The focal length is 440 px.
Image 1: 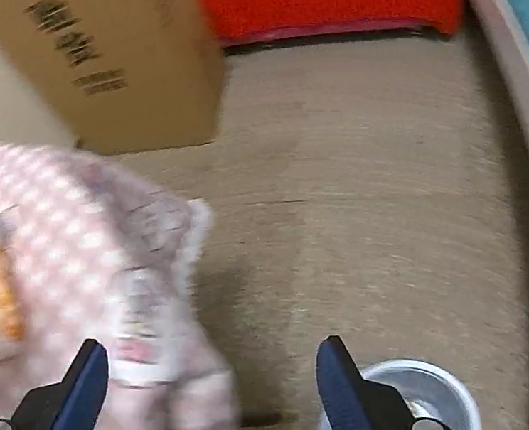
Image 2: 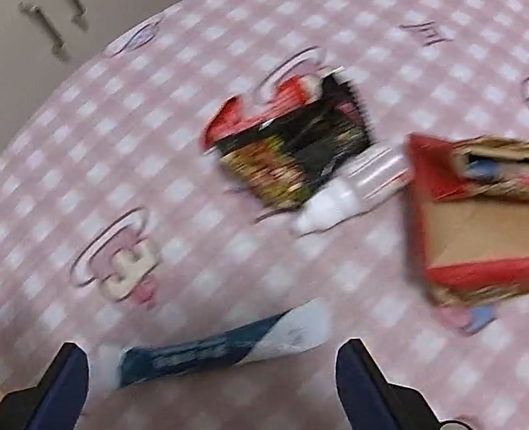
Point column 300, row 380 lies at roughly 18cm from the camera.
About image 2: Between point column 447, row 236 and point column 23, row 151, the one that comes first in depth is point column 447, row 236.
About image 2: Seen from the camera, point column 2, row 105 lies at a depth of 50cm.
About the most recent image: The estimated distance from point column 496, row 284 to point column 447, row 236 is 3cm.
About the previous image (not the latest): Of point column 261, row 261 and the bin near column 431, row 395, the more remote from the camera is point column 261, row 261.
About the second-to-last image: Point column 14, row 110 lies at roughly 107cm from the camera.
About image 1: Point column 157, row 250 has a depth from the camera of 56cm.
